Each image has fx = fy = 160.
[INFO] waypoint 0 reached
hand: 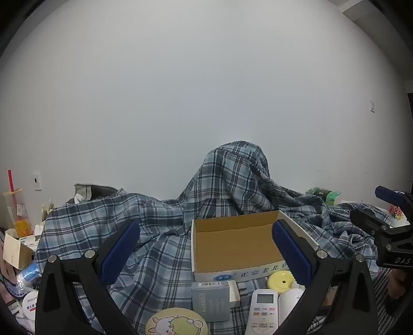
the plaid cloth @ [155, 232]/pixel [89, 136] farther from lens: pixel [89, 136]
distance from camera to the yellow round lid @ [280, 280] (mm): 201
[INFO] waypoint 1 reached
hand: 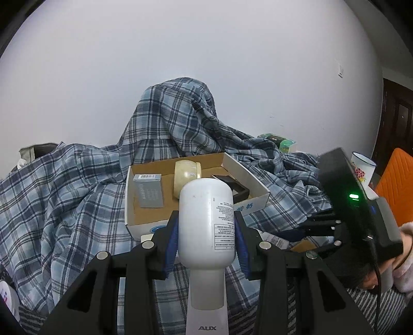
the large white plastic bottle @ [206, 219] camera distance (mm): 94
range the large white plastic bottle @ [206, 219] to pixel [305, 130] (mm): 893
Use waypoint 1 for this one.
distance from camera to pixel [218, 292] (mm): 82
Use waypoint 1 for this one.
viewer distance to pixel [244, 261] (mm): 73
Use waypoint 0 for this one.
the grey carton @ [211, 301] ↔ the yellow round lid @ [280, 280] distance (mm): 132
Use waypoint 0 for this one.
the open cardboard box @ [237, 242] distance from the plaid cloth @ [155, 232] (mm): 207
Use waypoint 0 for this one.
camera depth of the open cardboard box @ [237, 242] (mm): 345
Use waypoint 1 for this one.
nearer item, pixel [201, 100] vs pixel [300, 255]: pixel [300, 255]
